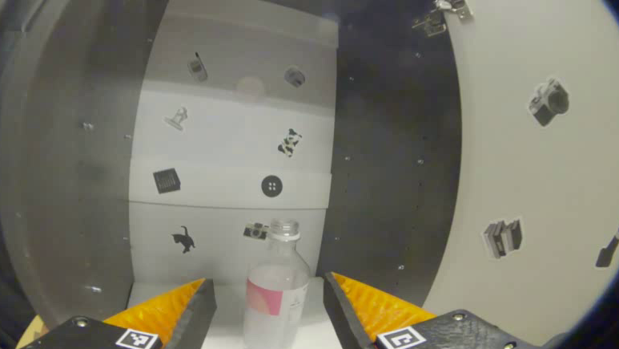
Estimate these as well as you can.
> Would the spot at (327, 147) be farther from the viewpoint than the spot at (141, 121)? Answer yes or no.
yes
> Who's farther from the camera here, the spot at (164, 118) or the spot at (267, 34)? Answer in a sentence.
Of the spot at (164, 118) and the spot at (267, 34), the more remote from the camera is the spot at (267, 34).
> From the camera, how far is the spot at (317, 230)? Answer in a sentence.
From the viewpoint of this photo, the spot at (317, 230) is 48.5 cm away.
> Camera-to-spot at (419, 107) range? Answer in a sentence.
The scene depth at the spot at (419, 107) is 30.7 cm.
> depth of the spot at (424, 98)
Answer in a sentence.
The image puts the spot at (424, 98) at a depth of 29.8 cm.
